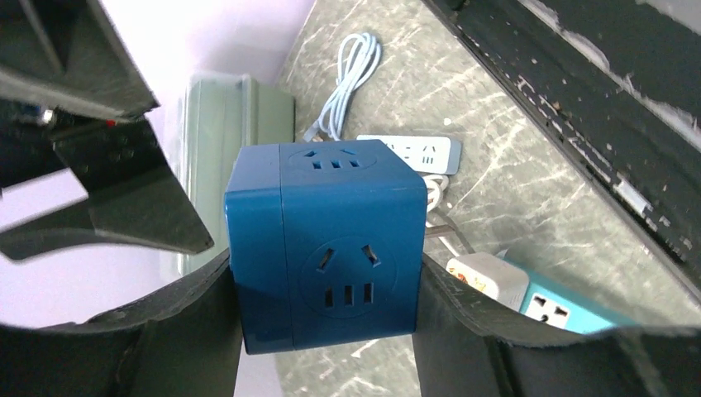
distance camera point [61, 161]
Measure in cm.
Answer:
roughly 21.2 cm
Quick one: depth of the teal adapter at [555, 310] in cm?
Answer:
roughly 32.3 cm
Please determine whether the white plug at [488, 277] is closer to the camera than the blue plastic cube socket at [331, 248]. Yes or no?
Answer:
no
